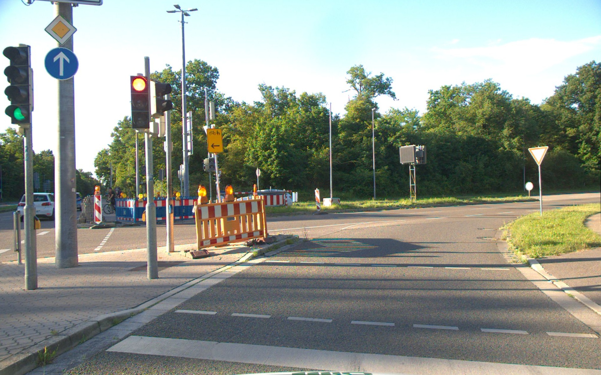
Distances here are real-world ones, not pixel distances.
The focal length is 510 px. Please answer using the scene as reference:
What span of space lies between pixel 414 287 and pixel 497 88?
3092 inches

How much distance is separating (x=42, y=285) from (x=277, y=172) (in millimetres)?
47336

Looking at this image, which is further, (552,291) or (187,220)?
(187,220)

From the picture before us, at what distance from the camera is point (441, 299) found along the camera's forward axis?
694cm

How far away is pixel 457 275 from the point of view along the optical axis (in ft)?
28.1

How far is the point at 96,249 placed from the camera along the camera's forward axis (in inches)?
491

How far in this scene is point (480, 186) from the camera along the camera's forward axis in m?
70.9

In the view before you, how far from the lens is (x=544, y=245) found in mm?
11298

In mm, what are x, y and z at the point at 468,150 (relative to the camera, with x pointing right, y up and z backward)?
(24229, 4827, -75046)

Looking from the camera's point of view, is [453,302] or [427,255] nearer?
[453,302]

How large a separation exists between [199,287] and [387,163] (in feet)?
193

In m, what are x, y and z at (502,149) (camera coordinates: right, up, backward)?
(28.40, 4.80, -72.97)

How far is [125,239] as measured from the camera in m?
15.3

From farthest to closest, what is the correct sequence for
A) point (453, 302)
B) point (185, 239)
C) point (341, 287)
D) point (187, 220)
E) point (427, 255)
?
point (187, 220)
point (185, 239)
point (427, 255)
point (341, 287)
point (453, 302)

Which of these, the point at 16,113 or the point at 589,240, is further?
the point at 589,240

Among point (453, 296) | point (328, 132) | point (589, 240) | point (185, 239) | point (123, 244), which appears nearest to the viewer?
point (453, 296)

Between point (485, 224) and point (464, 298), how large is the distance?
1310cm

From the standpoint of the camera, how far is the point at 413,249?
474 inches

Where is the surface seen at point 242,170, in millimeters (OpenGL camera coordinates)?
(-7384, 1560, -59114)

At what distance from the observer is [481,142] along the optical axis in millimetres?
75838

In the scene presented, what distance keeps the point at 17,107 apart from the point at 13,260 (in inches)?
192

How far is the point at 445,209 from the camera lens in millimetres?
29720

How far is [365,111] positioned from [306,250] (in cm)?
5892
